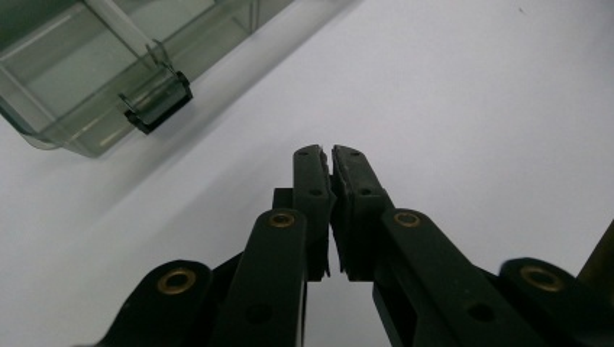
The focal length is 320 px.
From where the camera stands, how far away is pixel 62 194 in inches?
5.22

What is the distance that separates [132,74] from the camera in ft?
0.35

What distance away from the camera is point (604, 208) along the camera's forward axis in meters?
0.18

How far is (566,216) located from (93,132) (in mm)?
238

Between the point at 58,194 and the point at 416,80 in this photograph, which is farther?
the point at 416,80

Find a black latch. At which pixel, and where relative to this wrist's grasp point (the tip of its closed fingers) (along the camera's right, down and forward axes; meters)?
(158,103), offset (-0.062, -0.022, 0.013)

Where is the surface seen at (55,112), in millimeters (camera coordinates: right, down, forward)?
(-111, -27, 137)

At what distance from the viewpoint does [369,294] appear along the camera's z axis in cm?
14.9

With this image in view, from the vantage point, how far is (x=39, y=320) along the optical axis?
124 mm

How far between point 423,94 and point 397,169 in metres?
0.05

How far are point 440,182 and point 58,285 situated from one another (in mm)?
180

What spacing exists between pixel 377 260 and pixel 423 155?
10.1 cm

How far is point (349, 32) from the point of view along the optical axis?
0.560 feet

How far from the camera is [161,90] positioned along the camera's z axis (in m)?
0.12

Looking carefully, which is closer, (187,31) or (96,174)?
(187,31)

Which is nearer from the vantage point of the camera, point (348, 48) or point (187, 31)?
point (187, 31)

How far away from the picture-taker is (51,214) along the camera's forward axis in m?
0.13

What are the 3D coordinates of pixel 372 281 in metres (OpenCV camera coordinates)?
(0.018, 0.029, 0.085)
